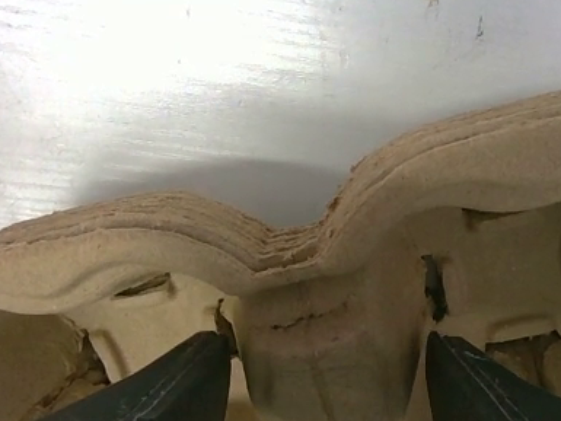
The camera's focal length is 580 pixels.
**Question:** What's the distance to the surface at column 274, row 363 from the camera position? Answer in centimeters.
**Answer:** 13.1 centimeters

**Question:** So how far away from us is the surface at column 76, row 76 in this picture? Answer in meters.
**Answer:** 0.181 meters

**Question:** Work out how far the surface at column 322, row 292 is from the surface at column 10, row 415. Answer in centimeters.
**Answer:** 9.3 centimeters

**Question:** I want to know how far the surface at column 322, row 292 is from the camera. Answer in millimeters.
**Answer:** 131 millimeters

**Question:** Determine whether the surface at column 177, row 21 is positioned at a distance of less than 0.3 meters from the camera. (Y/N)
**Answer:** Y

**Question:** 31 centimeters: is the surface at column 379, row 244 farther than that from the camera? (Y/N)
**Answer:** N

